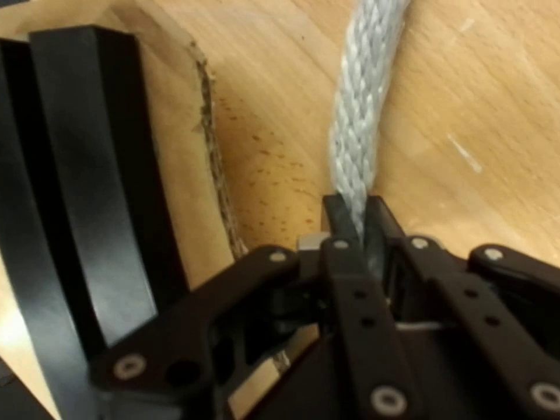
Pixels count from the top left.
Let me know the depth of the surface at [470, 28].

148 mm

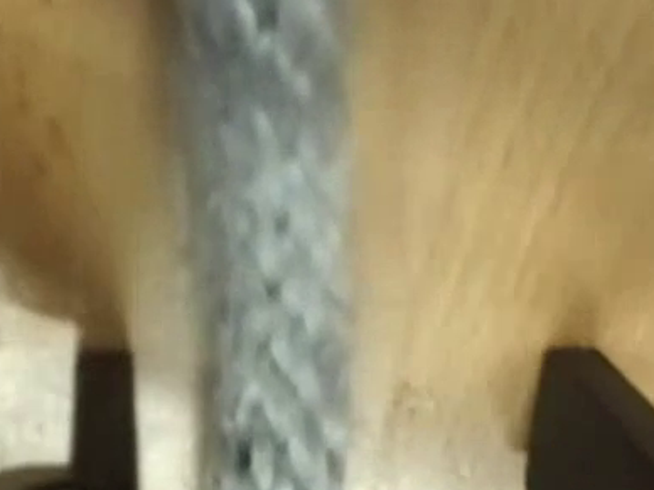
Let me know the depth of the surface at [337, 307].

155 mm

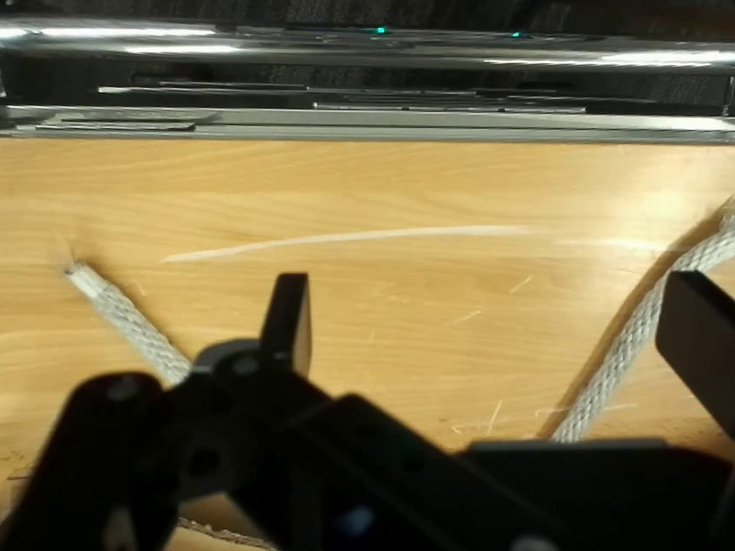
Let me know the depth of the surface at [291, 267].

403 mm

